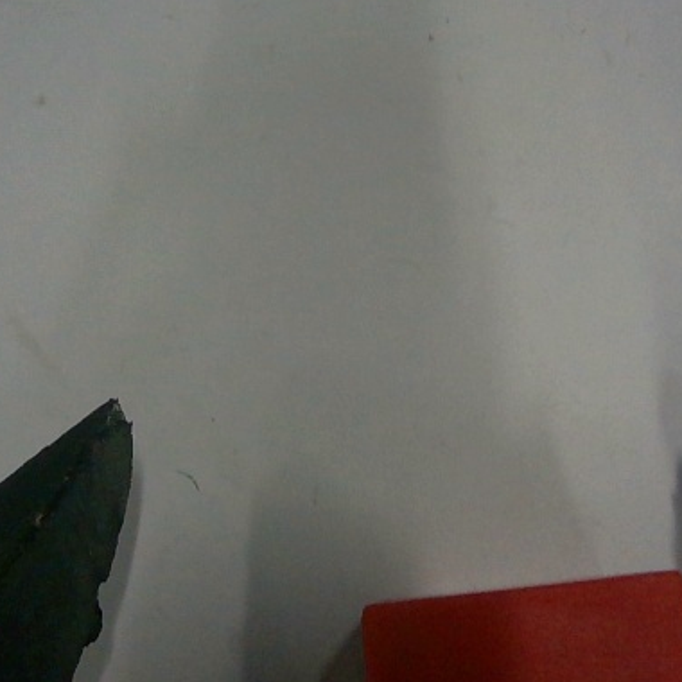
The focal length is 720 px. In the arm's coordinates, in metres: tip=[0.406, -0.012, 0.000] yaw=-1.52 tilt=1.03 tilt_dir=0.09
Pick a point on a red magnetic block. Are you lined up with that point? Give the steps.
Red magnetic block: pixel (528, 630)
Where the gripper would land, going straight down: (425, 464)
Offset right in the image ≈ 0.011 m
Offset up in the image ≈ -0.026 m
Image right, in the arm's axes = (cos(yaw), sin(yaw)) = (cos(-1.52), sin(-1.52)) = (0.051, -0.999)
Image up, in the arm's axes = (-sin(yaw), cos(yaw)) = (0.999, 0.051)
Move = offset right * image right + offset up * image up = 0.011 * (0.051, -0.999) + (-0.026) * (0.999, 0.051) = (-0.025, -0.012) m
New position = tip + move = (0.406, -0.012) + (-0.025, -0.012) = (0.381, -0.024) m
Length of the move = sqrt((-0.025)^2 + (-0.012)^2) = 0.028 m
Lined up (within 0.02 m)? 0.028 >= 0.02, so no
